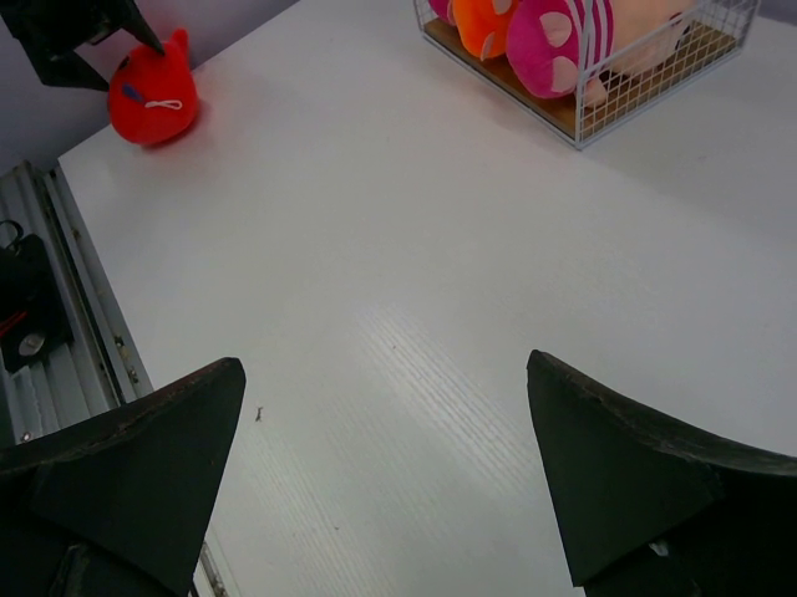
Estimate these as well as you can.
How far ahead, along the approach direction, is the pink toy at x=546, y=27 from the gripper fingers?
Approx. 354 mm.
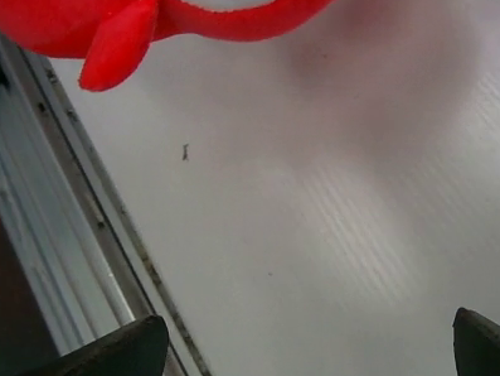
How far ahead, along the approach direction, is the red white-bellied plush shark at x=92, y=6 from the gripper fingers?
Approx. 132 mm.
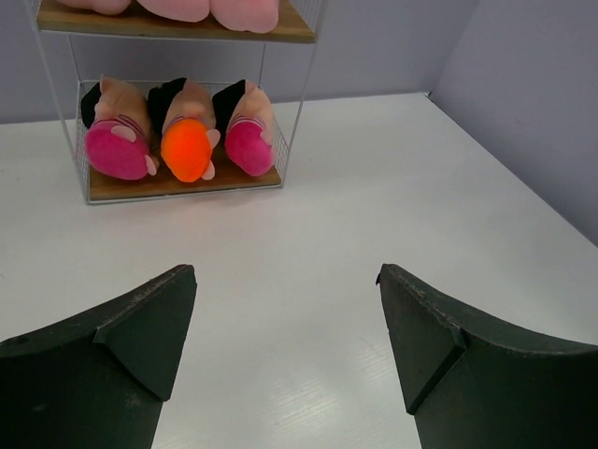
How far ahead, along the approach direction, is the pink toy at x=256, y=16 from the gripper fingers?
Approx. 335 mm.
